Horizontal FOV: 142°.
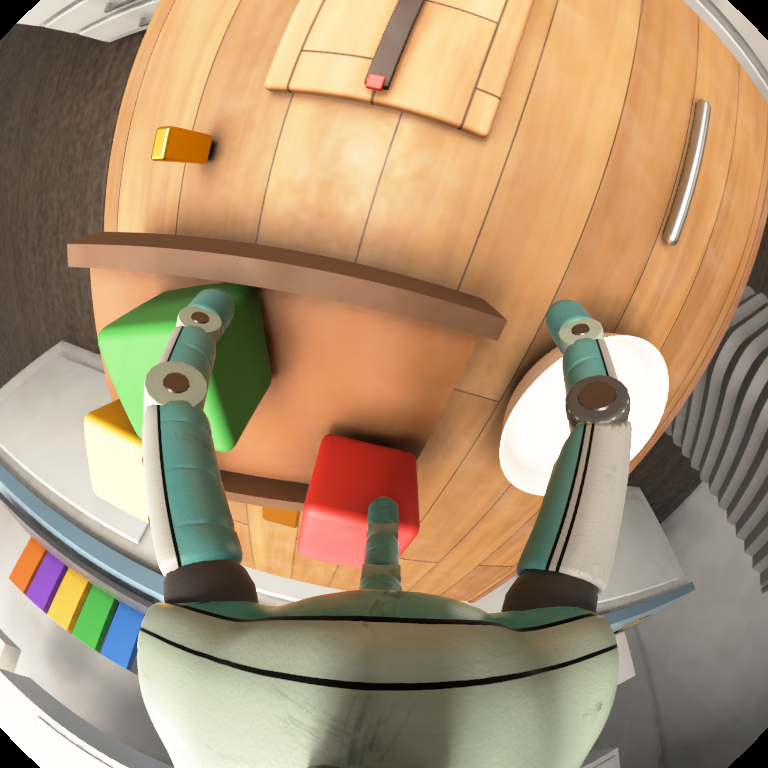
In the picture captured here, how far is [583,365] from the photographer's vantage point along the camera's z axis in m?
0.076

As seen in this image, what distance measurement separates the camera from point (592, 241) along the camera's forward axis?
0.633ft

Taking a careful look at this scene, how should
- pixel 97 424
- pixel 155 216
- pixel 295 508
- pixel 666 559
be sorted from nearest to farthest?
1. pixel 97 424
2. pixel 155 216
3. pixel 295 508
4. pixel 666 559

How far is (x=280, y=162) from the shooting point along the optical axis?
17.5 centimetres

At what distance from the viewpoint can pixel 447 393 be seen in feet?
0.828

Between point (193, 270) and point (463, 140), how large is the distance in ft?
0.638

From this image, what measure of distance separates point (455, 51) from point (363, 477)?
1.010 ft

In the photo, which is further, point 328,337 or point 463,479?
point 463,479

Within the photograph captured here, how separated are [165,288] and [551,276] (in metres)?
0.288

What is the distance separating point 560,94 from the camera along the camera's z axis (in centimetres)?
13.1

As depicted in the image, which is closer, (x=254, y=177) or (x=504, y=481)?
(x=254, y=177)

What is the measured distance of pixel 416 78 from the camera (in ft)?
0.427

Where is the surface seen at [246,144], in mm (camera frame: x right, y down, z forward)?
(-101, -176, 165)

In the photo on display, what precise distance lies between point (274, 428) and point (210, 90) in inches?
11.49

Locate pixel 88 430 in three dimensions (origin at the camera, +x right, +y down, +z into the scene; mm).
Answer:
(-224, 35, 158)

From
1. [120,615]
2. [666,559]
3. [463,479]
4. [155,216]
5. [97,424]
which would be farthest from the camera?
[666,559]

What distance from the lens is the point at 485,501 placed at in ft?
1.195

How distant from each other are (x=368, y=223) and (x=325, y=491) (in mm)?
187

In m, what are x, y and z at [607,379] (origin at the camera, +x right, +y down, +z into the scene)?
(0.059, -0.001, 0.067)

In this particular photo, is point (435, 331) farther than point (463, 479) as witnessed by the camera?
No

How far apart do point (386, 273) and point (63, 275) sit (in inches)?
75.00

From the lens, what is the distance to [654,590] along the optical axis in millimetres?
897

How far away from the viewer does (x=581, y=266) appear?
206mm
